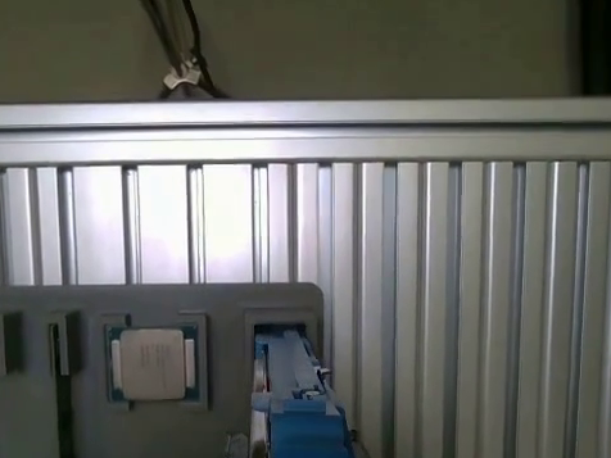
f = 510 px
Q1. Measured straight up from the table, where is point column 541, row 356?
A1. Its height is 0.0 cm.

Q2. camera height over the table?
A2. The camera is at 31.4 cm.

